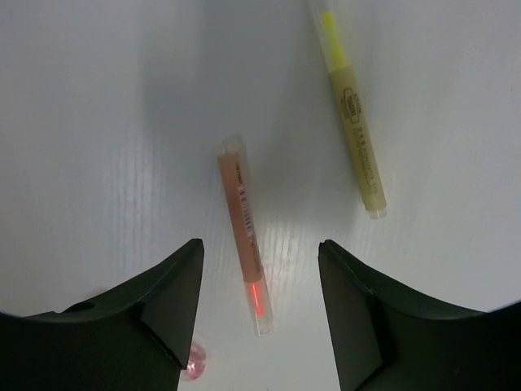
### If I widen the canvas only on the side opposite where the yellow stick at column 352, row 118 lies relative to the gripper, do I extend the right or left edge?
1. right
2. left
2

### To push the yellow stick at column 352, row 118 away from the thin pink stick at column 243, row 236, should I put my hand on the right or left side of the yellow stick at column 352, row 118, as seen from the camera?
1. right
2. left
2

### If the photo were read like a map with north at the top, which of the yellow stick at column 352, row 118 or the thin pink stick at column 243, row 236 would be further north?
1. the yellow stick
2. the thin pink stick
1

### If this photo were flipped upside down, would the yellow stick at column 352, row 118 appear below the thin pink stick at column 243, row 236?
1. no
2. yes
2

